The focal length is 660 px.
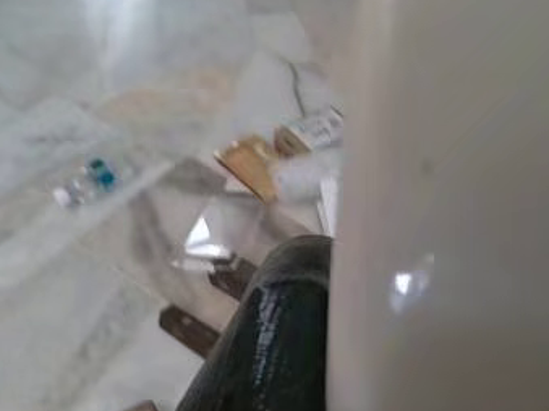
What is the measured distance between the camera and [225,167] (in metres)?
1.135

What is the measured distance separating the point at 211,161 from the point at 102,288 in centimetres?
30.3

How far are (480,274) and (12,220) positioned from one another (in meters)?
1.100

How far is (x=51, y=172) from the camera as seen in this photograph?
1.148 metres

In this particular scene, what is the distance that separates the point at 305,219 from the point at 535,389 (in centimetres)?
99.7

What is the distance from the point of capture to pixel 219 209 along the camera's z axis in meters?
1.077

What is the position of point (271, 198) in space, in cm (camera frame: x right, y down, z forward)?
(-0.3, -0.9, 107.4)

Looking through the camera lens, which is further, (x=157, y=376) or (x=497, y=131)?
(x=157, y=376)

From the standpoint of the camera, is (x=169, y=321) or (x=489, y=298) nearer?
(x=489, y=298)

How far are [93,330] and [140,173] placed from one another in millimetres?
308

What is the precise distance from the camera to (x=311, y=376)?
0.063m

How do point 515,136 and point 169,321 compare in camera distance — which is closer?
point 515,136

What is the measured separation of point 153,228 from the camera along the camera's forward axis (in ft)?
3.469

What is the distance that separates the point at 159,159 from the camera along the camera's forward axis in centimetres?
116.3

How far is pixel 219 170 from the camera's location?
1.144 metres

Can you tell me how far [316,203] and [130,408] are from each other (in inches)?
16.77

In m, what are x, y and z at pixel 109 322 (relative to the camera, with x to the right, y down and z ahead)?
(-0.232, 0.168, 0.942)

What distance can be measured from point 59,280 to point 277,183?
1.194 ft

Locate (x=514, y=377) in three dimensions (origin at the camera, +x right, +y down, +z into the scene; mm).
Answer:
(24, 17, 62)

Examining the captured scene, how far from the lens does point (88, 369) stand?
89.5 cm

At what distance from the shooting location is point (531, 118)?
0.057 m
